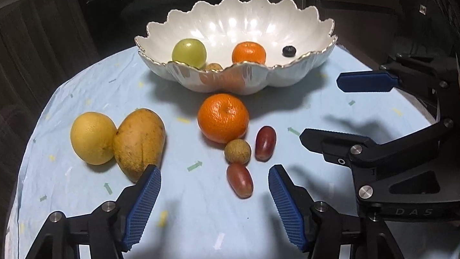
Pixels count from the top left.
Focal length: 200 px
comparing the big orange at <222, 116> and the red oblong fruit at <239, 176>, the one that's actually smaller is the red oblong fruit.
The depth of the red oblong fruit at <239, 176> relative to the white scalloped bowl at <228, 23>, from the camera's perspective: closer.
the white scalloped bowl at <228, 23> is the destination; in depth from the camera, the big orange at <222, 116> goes farther
